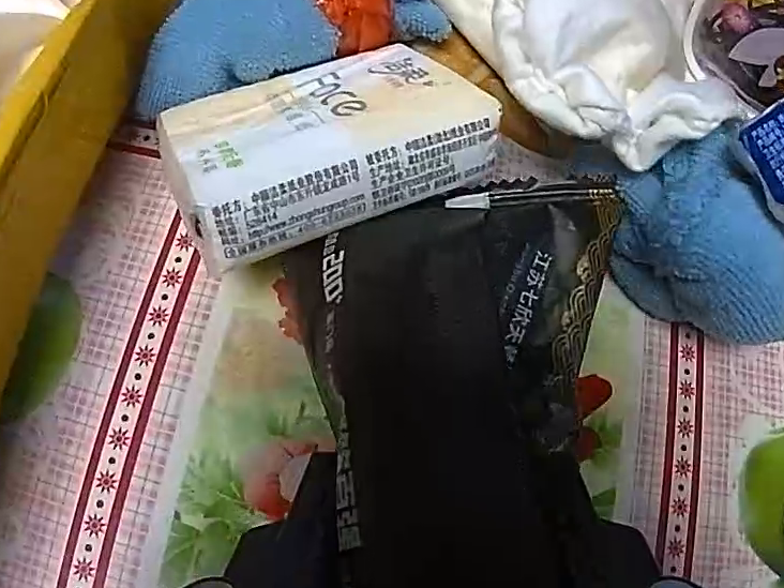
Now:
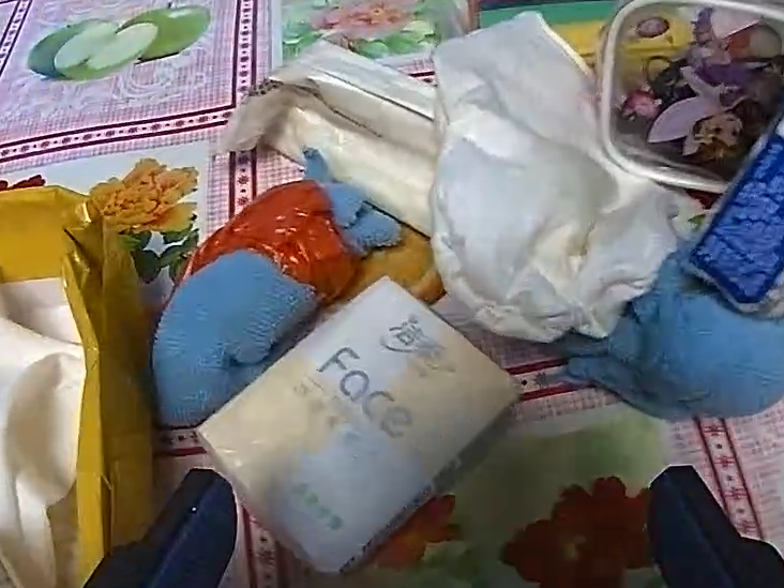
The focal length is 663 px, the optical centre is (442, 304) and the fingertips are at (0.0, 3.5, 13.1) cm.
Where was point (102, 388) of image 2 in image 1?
[92, 18]
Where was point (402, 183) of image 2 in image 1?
out of view
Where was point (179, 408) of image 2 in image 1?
[155, 101]
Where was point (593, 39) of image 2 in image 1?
out of view
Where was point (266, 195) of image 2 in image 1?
out of view
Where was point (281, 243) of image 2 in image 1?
out of view
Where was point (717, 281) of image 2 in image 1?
[760, 170]
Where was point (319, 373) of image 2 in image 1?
[297, 87]
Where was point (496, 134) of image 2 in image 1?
out of view
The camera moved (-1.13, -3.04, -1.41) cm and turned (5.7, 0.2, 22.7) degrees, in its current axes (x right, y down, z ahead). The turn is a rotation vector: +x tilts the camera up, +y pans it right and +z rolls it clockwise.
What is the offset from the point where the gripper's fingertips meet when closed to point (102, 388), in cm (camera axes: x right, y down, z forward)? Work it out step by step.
Match in image 1: (92, 18)
Lens distortion: too large to triangulate
Depth by eye ≈ 12.6 cm
Right of the camera ≈ -7.2 cm
Down from the camera ≈ 1.8 cm
From the fingertips = (right, down, depth) - fingertips = (-7.2, 1.8, 12.6) - (0.0, 3.5, 13.1) = (-7.2, -1.7, -0.5) cm
Would closing now pinch that exact spot? no
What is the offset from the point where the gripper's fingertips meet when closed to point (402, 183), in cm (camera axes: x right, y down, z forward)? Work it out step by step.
Match in image 1: out of view, so can't triangulate
Depth by eye ≈ 18.8 cm
Right of the camera = (x - centre x) * depth / focal length = (402 - 442) * 18.8 / 663 = -1.1 cm
Down from the camera = (y - centre y) * depth / focal length = (183 - 304) * 18.8 / 663 = -3.4 cm
From the fingertips = (right, down, depth) - fingertips = (-1.1, -3.4, 18.8) - (0.0, 3.5, 13.1) = (-1.1, -6.9, 5.7) cm
Would closing now pinch that exact spot? no
